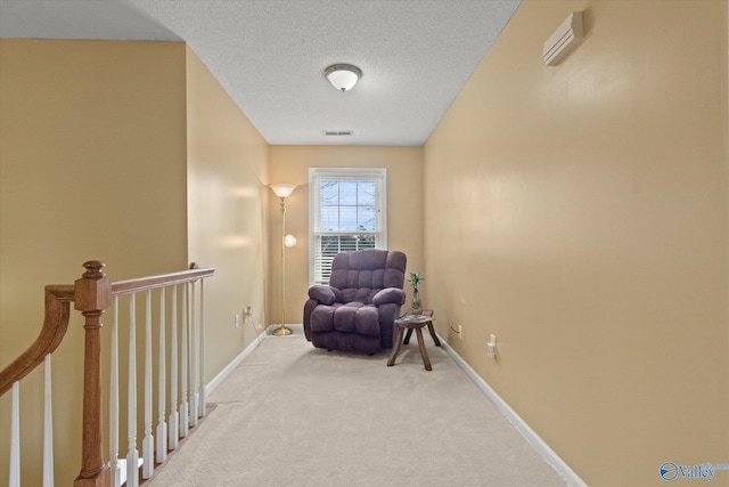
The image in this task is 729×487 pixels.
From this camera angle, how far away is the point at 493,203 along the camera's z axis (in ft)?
7.99

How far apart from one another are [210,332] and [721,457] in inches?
112

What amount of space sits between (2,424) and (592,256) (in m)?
3.52

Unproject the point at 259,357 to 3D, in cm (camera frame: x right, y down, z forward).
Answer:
(-105, 113, 359)

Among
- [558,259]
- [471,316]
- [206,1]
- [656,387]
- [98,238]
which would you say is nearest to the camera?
[656,387]

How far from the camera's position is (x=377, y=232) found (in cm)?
497

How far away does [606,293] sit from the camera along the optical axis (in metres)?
1.35

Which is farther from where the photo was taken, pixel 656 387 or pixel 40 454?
pixel 40 454

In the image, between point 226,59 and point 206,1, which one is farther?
point 226,59

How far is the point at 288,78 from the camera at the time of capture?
296 centimetres

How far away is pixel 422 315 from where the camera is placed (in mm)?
3455

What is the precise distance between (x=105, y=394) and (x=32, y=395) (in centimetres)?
52

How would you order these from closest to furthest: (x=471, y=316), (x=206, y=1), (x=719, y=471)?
1. (x=719, y=471)
2. (x=206, y=1)
3. (x=471, y=316)

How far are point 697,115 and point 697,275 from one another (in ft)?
1.42

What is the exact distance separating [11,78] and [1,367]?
196cm

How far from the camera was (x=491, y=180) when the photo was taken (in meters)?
2.47

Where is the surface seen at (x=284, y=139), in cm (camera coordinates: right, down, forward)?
(-104, -134, 466)

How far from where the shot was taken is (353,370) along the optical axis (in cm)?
316

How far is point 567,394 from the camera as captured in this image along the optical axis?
1.59 m

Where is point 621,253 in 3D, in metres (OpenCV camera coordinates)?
(0.90, 0.04, 1.26)

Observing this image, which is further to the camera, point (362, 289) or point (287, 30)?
point (362, 289)

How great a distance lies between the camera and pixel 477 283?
2803 millimetres

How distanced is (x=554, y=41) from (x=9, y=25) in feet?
10.6
